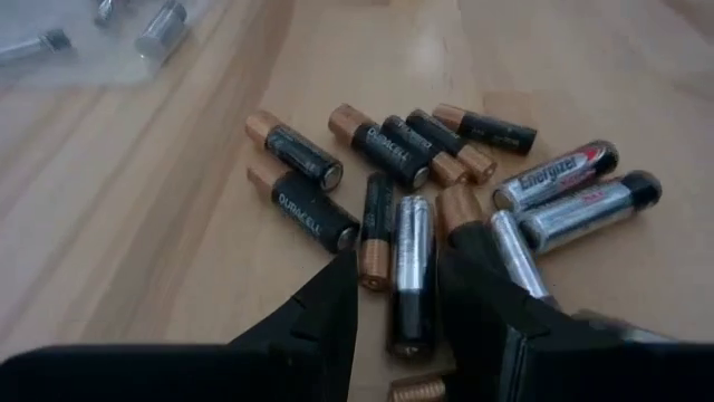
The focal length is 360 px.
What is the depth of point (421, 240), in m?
0.11
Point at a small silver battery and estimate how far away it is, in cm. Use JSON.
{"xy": [561, 221], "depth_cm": 11.2}
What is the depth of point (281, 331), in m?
0.06
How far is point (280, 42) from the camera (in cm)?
21.9
